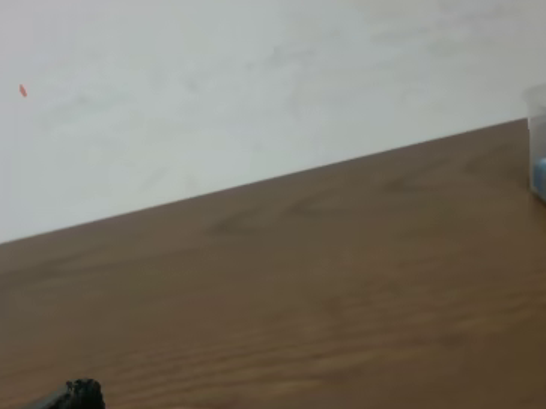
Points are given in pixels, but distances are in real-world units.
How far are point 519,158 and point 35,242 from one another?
22.90 inches

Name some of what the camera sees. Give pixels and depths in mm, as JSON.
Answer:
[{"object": "white wall", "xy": [291, 62], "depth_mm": 577}]

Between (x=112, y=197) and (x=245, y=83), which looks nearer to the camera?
(x=245, y=83)

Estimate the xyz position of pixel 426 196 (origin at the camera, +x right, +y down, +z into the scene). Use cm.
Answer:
(16.3, -0.9, 50.6)

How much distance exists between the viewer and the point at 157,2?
0.545m

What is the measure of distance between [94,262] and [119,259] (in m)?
0.031

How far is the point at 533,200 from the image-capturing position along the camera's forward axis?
0.450 metres

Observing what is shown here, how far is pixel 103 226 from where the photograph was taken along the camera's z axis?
2.027 feet

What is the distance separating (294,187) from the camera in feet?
1.959

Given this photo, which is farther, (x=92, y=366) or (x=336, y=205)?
(x=336, y=205)

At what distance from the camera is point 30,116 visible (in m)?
0.585

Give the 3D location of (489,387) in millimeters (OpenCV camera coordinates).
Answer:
(132, 112, 280)

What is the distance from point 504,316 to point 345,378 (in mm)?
123

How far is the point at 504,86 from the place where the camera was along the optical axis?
23.89 inches

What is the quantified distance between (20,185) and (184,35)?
0.266 metres

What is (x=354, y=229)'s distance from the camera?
479mm

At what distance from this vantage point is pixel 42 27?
550 millimetres

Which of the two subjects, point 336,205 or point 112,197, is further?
point 112,197
